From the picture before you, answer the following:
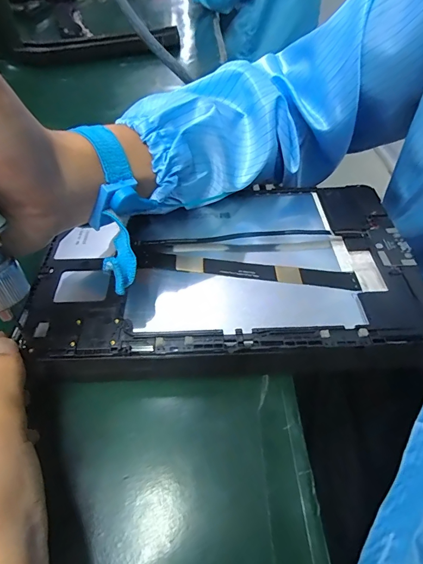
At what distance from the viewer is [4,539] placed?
0.100m

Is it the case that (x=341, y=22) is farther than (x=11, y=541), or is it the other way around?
(x=341, y=22)

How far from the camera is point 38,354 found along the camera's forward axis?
18.9 cm

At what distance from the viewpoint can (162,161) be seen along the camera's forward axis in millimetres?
219

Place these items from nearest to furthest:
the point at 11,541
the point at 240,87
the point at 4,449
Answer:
1. the point at 11,541
2. the point at 4,449
3. the point at 240,87

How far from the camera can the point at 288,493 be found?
0.550 ft

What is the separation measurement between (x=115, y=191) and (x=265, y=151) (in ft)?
0.406

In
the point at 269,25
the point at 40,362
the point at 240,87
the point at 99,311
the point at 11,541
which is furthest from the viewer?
the point at 269,25

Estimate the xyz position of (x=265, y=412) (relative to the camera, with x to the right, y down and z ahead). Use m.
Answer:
(0.028, 0.070, 0.194)

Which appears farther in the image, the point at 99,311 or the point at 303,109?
the point at 303,109

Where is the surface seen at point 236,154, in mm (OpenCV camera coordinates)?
(18, -94, 271)

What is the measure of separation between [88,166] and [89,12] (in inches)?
44.57

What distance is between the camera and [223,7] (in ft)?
2.967

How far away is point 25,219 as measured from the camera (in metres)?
0.167

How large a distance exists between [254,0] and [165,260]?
993 mm

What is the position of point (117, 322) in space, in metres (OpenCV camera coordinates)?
(-0.053, 0.023, 0.204)

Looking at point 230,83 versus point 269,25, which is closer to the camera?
point 230,83

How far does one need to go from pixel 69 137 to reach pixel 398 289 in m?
0.198

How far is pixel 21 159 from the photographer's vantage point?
0.143 metres

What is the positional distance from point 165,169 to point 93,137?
0.150 ft

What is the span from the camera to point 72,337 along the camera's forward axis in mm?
197

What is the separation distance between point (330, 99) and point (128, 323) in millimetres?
214

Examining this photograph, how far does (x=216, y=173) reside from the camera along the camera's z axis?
0.260 metres
